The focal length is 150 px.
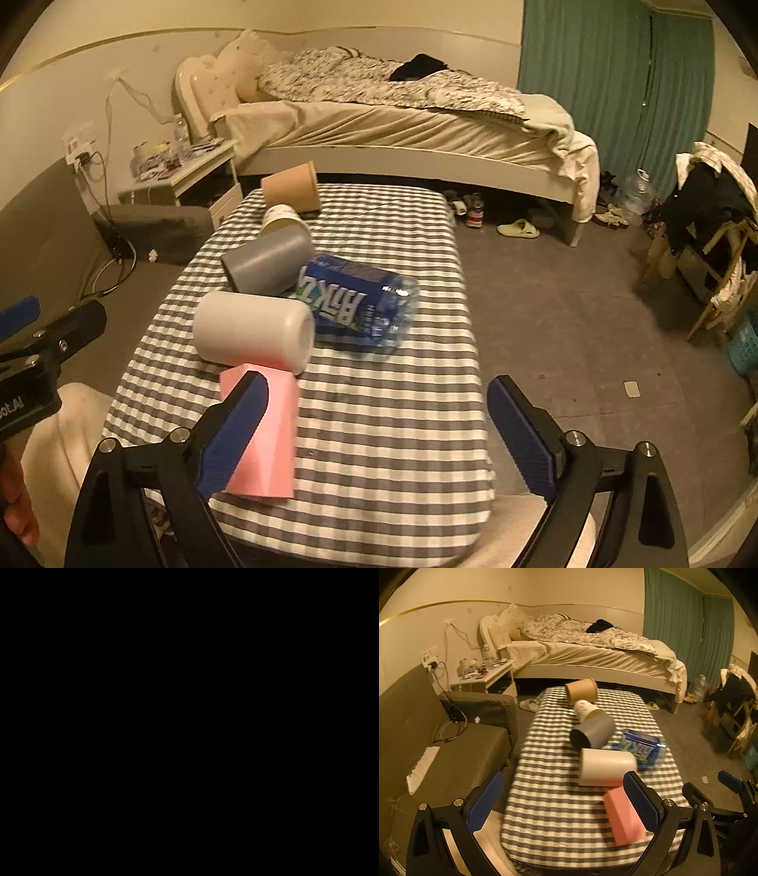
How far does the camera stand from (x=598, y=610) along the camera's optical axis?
73.65 inches

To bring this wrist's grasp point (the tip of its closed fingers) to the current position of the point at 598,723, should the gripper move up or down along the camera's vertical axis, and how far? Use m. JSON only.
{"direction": "up", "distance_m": 0.049}

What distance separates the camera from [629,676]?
1198 mm

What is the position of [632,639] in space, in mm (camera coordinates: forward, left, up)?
(1268, -778, 1018)

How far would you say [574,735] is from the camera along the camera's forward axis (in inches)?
13.03

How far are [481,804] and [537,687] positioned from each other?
1663mm

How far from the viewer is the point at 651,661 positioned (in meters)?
1.07

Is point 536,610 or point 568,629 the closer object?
point 568,629

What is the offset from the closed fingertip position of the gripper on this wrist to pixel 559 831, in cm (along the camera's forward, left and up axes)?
(7.6, 0.5, -13.8)

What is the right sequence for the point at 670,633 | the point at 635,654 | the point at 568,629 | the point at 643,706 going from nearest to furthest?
the point at 643,706 → the point at 635,654 → the point at 568,629 → the point at 670,633

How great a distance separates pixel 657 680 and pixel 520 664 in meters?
1.34

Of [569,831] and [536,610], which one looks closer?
[569,831]

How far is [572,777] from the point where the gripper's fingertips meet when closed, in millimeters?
173

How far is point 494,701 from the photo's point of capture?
0.68 m

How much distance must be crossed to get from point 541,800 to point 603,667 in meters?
1.26

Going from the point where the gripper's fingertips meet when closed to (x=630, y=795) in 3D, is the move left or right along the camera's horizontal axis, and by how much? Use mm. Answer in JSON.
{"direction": "right", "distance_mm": 52}

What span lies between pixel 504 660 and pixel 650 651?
1.30m

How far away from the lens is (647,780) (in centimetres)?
27.2

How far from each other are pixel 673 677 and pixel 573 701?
4.345ft

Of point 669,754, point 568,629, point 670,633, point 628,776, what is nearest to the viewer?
point 628,776

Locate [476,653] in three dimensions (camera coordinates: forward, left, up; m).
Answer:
(1.107, 0.842, 0.753)

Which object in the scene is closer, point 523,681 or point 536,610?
point 523,681

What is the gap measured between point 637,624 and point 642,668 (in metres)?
1.68

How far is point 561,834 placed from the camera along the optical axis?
0.20 meters

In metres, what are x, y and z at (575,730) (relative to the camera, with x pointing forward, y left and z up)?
(0.320, -0.028, -0.001)

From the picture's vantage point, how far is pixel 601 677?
49.54 inches

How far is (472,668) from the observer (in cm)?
87.0
